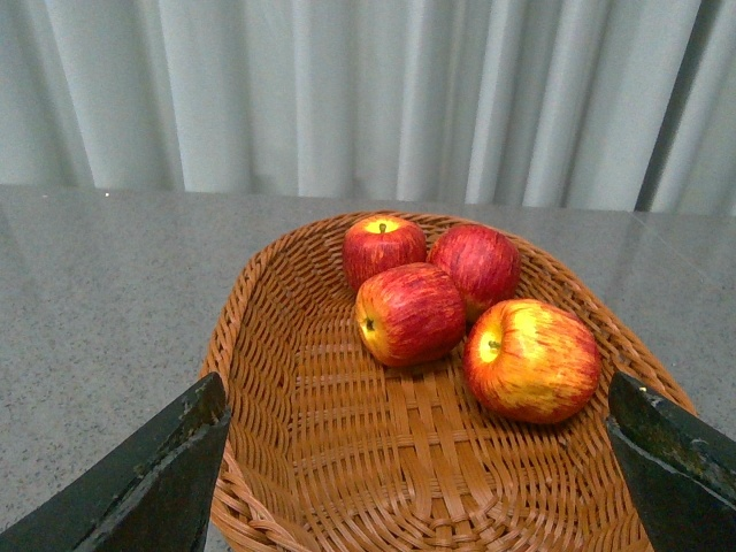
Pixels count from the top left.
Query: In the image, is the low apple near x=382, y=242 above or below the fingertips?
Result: above
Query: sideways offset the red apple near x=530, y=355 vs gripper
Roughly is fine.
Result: 7 cm right
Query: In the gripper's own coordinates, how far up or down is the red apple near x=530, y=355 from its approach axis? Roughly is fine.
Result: 8 cm down
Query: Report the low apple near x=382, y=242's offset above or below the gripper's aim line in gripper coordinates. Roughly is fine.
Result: 8 cm down
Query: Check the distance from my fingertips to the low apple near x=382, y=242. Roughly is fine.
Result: 24 cm
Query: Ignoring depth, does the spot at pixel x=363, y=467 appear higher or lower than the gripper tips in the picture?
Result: lower
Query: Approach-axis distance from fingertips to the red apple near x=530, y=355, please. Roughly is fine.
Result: 11 cm
